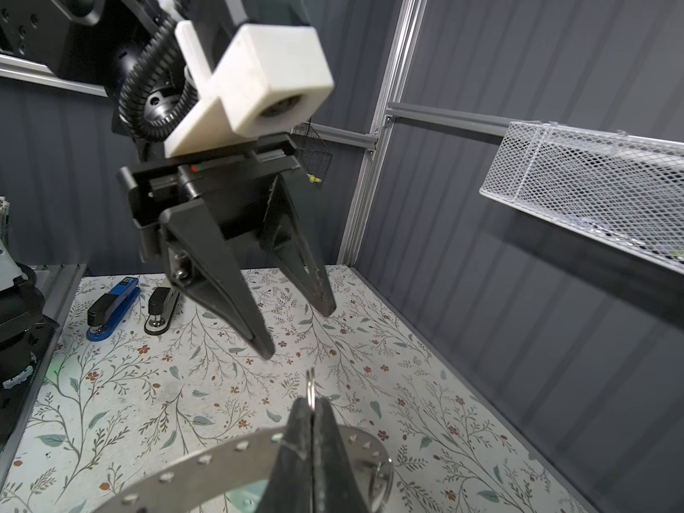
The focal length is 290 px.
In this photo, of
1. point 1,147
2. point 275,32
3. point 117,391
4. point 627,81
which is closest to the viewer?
point 275,32

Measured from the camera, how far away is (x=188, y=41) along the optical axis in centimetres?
9.6

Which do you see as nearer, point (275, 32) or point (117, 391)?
point (275, 32)

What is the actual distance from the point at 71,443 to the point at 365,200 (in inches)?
32.05

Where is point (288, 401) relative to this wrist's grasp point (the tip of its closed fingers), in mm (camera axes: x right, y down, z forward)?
(-80, 176, 381)

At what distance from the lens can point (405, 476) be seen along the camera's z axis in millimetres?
428

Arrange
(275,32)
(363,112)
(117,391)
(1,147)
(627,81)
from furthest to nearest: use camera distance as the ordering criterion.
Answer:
(363,112) → (1,147) → (627,81) → (117,391) → (275,32)

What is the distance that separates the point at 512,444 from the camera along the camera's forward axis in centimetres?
53.0

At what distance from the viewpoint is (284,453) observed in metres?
0.068

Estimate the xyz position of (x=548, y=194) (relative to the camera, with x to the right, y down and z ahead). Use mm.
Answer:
(282, -81, 429)

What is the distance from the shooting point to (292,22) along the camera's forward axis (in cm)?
9.2

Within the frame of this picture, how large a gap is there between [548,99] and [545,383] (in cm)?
45.7

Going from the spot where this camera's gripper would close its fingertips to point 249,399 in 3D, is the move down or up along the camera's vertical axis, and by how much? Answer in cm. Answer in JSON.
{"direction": "down", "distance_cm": 16.8}

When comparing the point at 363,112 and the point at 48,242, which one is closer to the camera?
the point at 48,242

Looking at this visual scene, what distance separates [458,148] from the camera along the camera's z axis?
66.8 cm

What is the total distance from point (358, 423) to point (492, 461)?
0.218 metres

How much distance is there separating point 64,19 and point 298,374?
0.510 meters

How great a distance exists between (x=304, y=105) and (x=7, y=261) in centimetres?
45.6

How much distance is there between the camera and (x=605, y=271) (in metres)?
0.475

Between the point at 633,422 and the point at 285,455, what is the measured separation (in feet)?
1.971

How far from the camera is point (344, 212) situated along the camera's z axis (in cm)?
93.2

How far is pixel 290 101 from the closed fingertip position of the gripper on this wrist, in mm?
101

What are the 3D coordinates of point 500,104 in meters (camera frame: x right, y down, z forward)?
(0.303, -0.276, 0.586)

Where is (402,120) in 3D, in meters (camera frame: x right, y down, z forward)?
(0.160, -0.352, 0.805)

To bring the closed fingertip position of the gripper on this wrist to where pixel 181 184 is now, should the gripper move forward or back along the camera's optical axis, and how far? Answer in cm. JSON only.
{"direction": "forward", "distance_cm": 4.1}

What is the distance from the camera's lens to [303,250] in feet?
0.542

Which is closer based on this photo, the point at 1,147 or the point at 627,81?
the point at 627,81
